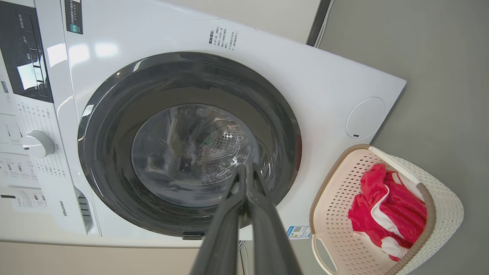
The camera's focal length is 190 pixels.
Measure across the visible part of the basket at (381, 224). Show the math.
True span ≈ 24.5 cm
Edges: (320, 188), (431, 255)
Span in the image = √((431 - 320)² + (255 - 188)²) = 130 px
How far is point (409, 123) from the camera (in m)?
0.421
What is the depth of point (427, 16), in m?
0.402
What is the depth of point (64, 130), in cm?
36.2
